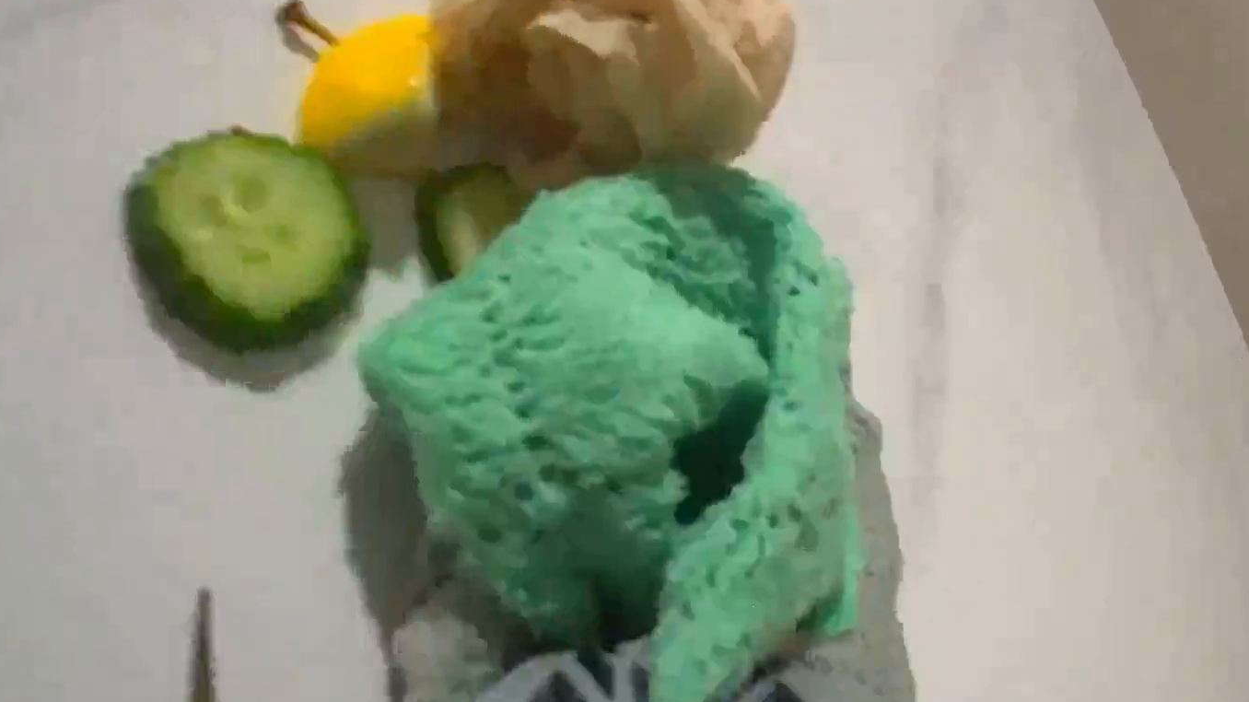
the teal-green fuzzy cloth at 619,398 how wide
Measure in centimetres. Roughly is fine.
6 centimetres
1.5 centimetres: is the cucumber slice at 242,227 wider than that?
Yep
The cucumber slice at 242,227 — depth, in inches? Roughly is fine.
4 inches
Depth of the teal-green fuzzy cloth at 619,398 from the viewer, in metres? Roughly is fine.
0.10 metres
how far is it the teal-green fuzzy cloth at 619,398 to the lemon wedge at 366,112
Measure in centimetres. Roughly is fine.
5 centimetres
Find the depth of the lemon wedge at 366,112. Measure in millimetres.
110 millimetres
